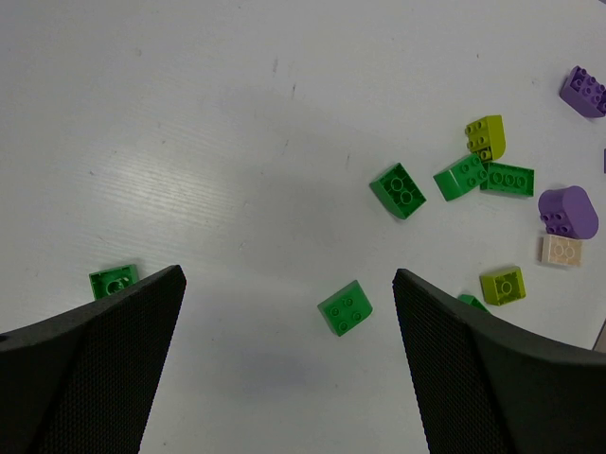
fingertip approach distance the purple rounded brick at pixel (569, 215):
19.0 centimeters
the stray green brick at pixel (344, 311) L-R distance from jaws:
right by 4.4 centimeters
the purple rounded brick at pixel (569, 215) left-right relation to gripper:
right
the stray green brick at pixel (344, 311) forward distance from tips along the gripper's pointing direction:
7.9 centimeters
